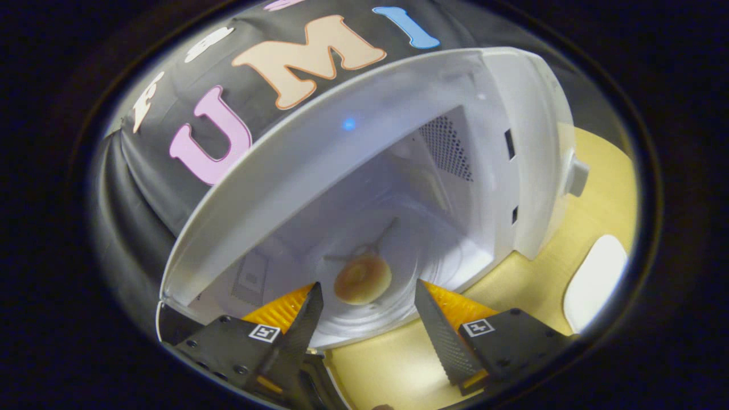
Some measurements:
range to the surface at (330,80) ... 36.0 centimetres
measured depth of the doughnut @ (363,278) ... 22.5 centimetres
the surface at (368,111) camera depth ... 6.4 centimetres
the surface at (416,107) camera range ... 6.7 centimetres
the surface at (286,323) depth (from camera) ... 7.7 centimetres
